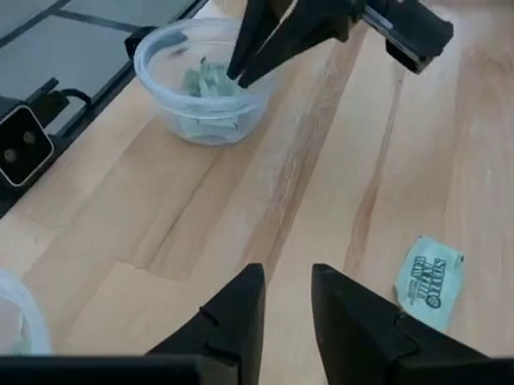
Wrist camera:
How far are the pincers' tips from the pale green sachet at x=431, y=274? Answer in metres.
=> 0.150 metres
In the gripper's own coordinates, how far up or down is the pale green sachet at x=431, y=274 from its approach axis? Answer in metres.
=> down by 0.055 metres
